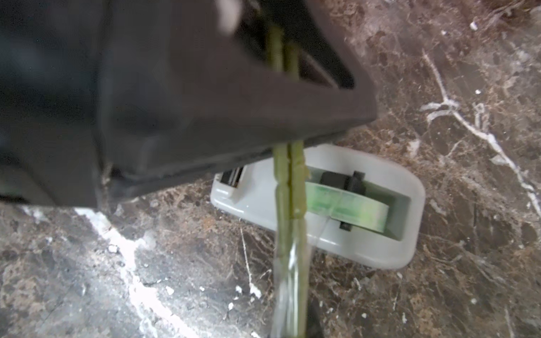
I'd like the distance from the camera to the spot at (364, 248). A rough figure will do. 11 cm
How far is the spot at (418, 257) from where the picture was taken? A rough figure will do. 16 cm
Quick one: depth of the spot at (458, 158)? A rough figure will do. 18 cm
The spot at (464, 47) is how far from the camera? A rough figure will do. 19 cm
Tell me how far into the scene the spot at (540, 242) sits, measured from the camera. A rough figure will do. 17 cm
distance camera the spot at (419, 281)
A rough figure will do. 16 cm
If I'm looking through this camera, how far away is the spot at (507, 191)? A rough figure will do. 17 cm
